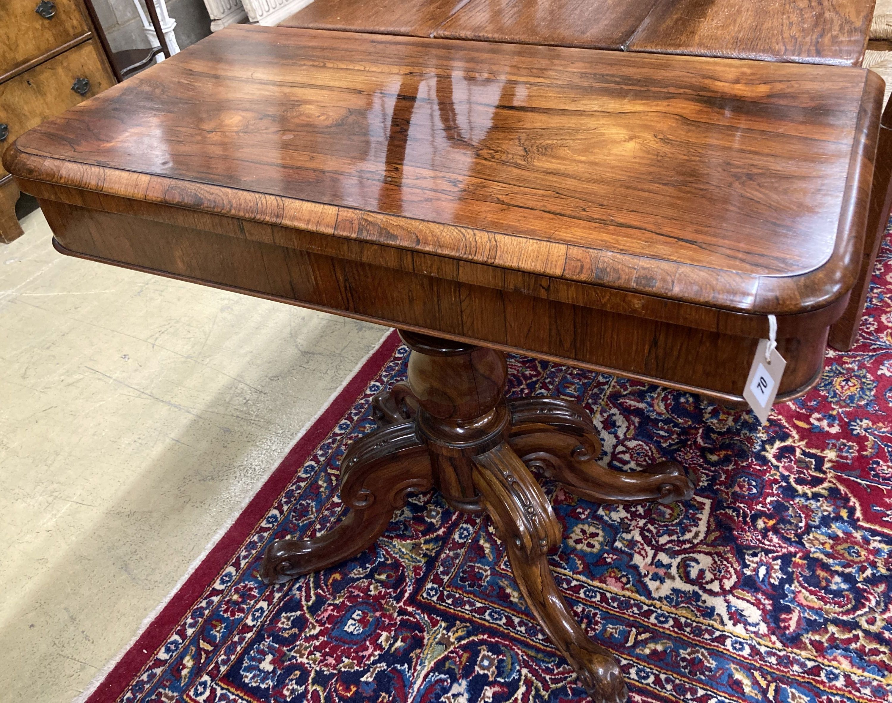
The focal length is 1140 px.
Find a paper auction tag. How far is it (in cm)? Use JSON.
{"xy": [763, 380], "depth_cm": 101.2}
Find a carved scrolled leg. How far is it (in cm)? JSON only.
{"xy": [580, 451], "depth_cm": 158.3}
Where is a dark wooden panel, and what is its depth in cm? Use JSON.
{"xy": [437, 302], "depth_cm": 113.0}
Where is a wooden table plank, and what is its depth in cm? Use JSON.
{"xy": [503, 158], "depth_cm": 117.5}
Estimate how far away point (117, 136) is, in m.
1.299
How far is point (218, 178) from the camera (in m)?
1.188
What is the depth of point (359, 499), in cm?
155.7
